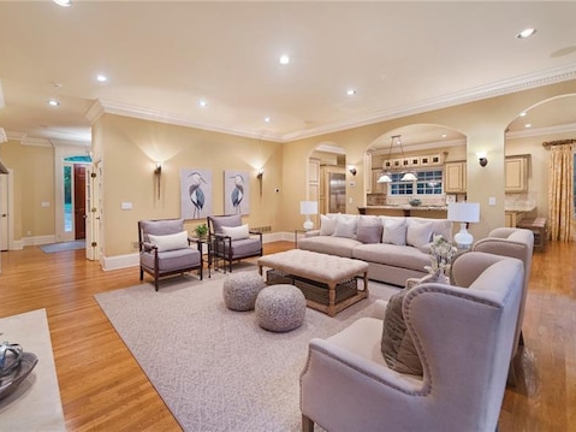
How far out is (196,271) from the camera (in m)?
4.95

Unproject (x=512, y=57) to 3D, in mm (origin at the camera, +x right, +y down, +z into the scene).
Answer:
(2758, -1961, 3760)

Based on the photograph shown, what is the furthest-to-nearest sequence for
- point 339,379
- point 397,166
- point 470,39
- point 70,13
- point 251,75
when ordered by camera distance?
point 397,166 > point 251,75 > point 470,39 > point 70,13 > point 339,379

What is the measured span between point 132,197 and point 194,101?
2.12 m

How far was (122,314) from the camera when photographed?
3148 mm

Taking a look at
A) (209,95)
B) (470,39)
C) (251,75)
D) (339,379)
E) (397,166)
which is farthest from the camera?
(397,166)

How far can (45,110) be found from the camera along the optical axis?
5220mm

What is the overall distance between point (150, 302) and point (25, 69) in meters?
3.43

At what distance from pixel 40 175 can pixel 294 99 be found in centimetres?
723

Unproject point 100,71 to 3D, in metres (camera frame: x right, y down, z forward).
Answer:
(-2.52, -1.93, 3.76)

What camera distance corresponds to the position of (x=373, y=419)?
120 cm

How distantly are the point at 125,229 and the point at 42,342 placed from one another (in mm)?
3192

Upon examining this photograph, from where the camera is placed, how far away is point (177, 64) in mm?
3636

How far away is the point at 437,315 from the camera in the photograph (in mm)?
985

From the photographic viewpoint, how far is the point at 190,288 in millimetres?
4066

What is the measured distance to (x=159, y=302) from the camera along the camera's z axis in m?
3.51

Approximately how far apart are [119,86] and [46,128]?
3.81 m

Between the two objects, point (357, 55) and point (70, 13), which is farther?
point (357, 55)

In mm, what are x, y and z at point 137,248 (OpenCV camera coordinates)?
(-2912, 624, 5464)

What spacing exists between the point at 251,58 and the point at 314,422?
3.65 m

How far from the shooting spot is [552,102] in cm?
571

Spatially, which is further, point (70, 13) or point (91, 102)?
point (91, 102)

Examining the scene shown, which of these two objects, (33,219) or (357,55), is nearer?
(357,55)
